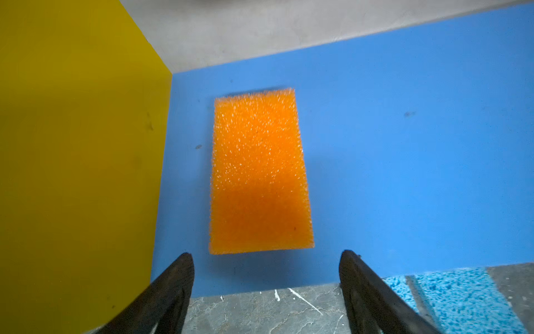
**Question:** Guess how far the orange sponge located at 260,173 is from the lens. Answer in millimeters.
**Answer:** 138

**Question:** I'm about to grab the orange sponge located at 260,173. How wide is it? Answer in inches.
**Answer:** 3

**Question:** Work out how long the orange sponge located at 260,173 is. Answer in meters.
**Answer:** 0.12

